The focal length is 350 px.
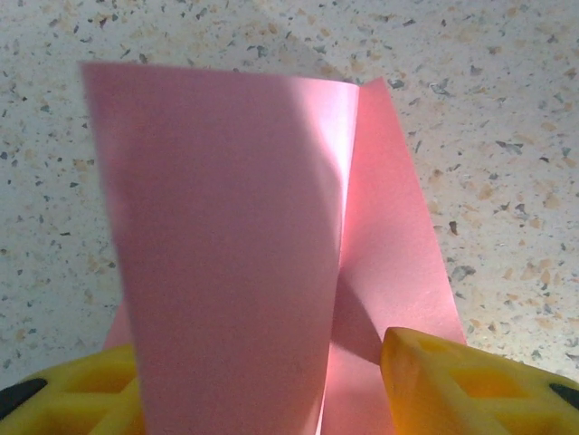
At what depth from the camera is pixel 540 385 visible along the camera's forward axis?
0.06 metres

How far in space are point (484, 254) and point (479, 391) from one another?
0.04 meters

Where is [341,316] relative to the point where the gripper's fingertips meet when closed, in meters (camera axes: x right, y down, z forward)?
(0.013, -0.007, 0.003)

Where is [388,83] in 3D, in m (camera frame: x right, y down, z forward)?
(0.028, -0.037, 0.098)

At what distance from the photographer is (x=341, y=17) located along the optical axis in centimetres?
10.0

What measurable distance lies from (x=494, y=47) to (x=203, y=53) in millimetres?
82

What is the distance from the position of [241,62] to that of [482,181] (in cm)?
7.5

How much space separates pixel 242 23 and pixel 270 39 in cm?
1.0

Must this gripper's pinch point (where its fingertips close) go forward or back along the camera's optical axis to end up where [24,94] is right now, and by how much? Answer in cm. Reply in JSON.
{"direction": "forward", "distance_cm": 1.8}

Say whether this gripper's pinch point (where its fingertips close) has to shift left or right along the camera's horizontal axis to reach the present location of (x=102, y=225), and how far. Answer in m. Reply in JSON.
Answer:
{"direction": "left", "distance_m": 0.057}

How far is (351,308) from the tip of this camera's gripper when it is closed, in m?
0.02

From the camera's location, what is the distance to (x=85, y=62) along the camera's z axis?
0.11 meters

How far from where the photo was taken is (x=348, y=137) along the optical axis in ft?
0.31

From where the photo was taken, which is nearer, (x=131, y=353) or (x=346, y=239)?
(x=131, y=353)

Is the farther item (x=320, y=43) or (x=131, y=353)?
(x=320, y=43)

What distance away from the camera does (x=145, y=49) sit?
0.11 metres

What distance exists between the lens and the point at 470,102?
0.10 metres

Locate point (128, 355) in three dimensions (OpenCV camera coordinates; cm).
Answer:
(-3.4, 3.0, 7.5)

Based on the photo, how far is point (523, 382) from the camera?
0.210 feet

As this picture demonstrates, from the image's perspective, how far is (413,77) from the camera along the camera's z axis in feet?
0.32

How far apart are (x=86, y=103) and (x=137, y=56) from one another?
21mm

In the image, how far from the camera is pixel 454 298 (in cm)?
9.2

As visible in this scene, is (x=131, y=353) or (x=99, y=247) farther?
(x=99, y=247)

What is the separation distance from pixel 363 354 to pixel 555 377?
0.04m

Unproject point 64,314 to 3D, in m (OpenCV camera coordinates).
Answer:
(-0.067, 0.029, 0.104)
